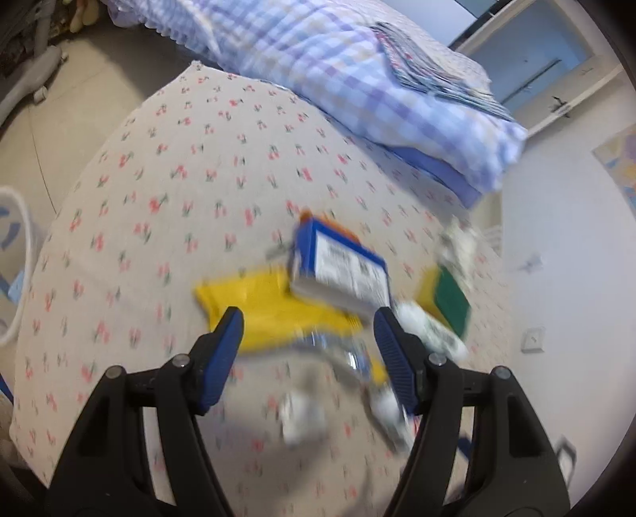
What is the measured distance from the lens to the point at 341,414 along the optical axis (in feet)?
0.616

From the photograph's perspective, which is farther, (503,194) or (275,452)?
(503,194)

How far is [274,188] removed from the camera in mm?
232

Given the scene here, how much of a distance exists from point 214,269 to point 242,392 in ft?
0.333

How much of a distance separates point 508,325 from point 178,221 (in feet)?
1.977

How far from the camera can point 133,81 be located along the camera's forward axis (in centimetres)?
51.6

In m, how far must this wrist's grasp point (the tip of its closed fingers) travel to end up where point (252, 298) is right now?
0.063

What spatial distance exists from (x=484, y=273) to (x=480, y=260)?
0.086 ft

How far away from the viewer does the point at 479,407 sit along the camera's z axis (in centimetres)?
5.7

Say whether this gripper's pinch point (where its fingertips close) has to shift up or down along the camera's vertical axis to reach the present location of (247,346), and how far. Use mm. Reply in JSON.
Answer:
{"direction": "down", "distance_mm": 35}

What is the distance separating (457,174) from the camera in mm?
305

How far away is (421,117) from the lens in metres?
0.238

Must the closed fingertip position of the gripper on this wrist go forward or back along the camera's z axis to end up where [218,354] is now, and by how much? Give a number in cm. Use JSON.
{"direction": "back", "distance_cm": 5.0}

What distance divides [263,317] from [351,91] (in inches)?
10.80

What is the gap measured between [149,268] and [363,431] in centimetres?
24.7

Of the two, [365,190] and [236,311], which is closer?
[236,311]

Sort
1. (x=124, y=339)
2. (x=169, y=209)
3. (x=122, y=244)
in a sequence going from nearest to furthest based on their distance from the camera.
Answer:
(x=124, y=339)
(x=122, y=244)
(x=169, y=209)

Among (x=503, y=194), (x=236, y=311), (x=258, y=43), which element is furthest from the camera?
(x=503, y=194)

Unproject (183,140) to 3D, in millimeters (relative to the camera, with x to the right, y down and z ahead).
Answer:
(-127, -112, 209)

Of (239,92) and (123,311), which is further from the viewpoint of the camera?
(239,92)

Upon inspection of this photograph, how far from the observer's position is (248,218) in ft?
0.695

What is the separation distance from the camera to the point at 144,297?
0.155 meters

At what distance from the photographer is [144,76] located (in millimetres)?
539

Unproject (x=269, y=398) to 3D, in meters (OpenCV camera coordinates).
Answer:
(-0.031, 0.120, 0.170)

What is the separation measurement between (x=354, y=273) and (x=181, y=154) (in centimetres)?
19.5

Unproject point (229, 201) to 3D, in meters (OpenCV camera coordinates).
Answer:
(-0.070, -0.043, 0.209)

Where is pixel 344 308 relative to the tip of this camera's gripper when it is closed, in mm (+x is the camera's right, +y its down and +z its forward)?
(30, 13, 64)
